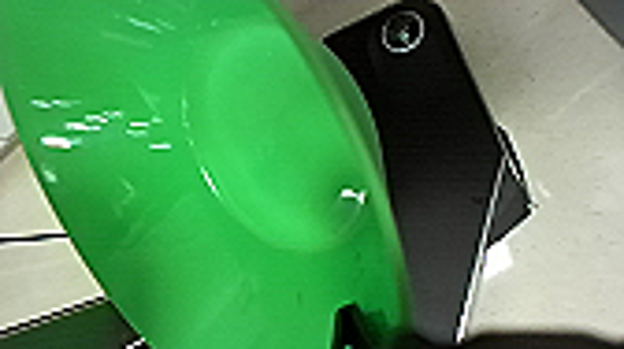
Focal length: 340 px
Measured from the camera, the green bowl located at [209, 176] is 201 mm away.
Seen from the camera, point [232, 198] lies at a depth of 200 mm.
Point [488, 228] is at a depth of 369 mm.
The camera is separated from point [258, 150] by 187 mm.
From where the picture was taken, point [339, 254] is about 163 mm away.
